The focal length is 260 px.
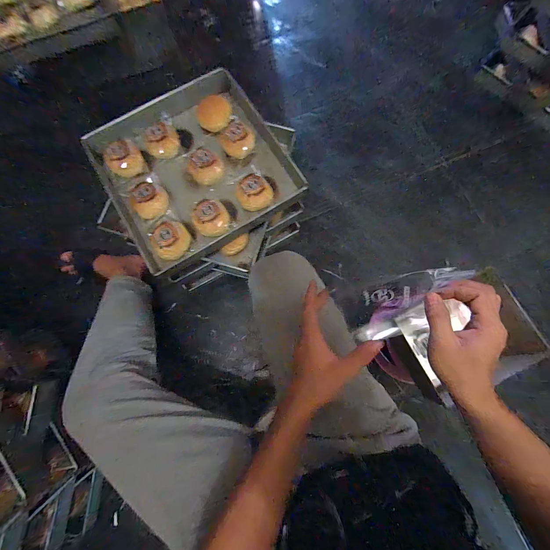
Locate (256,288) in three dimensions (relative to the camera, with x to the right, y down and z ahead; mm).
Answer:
(-41, 30, 570)

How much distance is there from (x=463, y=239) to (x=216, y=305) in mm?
777

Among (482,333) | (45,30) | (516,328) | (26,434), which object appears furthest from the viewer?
(45,30)

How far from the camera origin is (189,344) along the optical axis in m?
0.802

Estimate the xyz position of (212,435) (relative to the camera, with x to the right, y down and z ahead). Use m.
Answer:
(-0.111, 0.284, 0.466)

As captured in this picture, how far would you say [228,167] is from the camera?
26.13 inches

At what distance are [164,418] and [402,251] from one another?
0.811 meters

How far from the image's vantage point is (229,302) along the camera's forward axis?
0.868 meters

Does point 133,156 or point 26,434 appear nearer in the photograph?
point 26,434

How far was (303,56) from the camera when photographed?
3.350 feet

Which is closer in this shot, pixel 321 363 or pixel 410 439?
pixel 321 363

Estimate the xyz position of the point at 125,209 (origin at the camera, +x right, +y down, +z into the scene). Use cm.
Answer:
(-35.8, -15.7, 62.8)

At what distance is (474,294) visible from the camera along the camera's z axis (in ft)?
1.006

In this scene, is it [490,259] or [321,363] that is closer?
[321,363]

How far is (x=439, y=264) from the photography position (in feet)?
2.720

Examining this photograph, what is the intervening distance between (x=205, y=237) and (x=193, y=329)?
1.107 ft

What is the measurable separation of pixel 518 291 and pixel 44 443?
3.851ft

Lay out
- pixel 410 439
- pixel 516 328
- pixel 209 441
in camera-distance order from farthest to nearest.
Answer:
1. pixel 516 328
2. pixel 209 441
3. pixel 410 439

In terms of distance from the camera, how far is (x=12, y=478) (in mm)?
442

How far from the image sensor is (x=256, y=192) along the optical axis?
622 millimetres

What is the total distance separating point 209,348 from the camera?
2.715 ft

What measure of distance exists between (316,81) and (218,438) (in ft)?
3.817

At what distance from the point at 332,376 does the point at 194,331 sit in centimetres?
57.6
